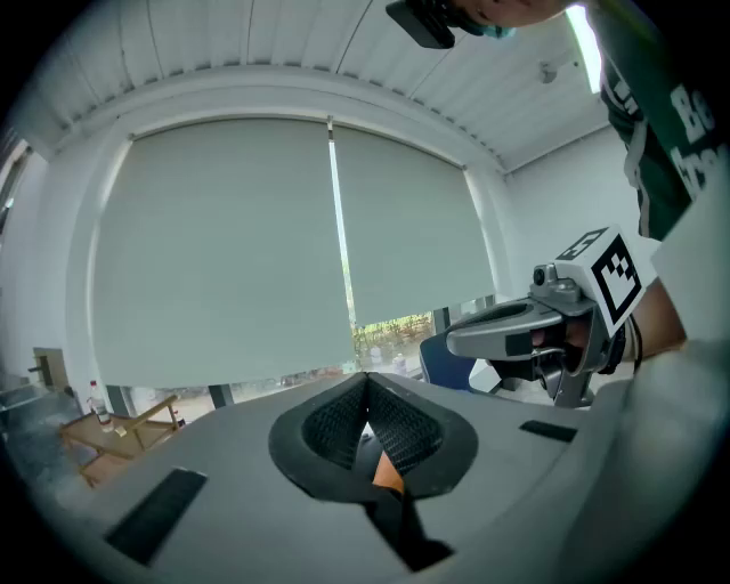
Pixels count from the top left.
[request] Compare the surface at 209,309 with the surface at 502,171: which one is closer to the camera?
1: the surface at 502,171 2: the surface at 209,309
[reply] 2
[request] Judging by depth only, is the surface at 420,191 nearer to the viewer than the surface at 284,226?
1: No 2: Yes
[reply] 1
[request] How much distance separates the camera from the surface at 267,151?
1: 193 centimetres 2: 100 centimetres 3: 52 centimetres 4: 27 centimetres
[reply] 2
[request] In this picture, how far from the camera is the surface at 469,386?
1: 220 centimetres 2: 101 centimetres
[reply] 2
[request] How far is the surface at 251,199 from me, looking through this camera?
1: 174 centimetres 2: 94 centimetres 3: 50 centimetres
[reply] 2
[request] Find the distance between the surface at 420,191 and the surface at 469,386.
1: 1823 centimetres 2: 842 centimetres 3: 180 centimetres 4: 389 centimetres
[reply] 3
